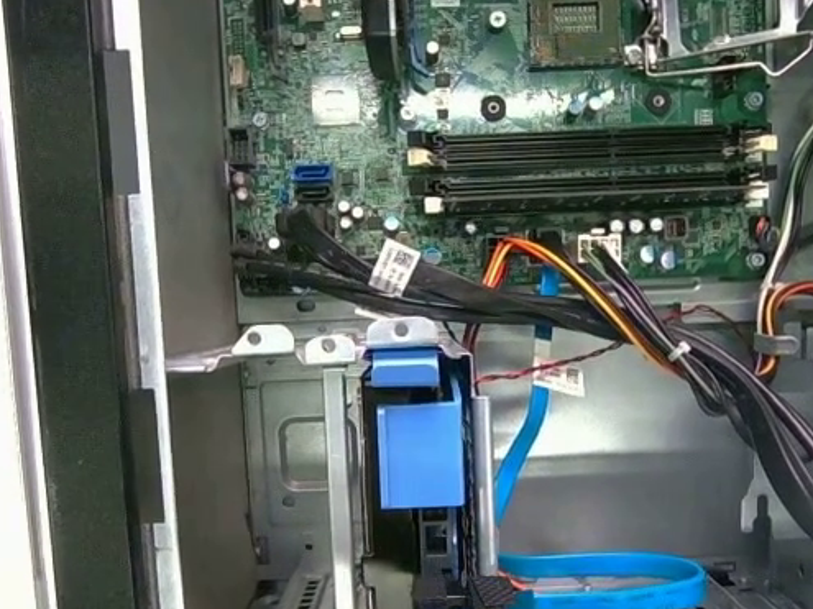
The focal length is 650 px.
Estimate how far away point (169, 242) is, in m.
0.22
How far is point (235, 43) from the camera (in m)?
0.29
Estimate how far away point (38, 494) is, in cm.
14.7
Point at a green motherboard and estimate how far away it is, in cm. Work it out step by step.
Location: (509, 40)
Edges: (227, 116), (766, 116)
Size in the image = 766 - 227 = 539 px
Actual size ≈ 24.6 cm
Depth = focal length × actual size / size in the image = 650 × 24.6 / 539 = 29.7 cm
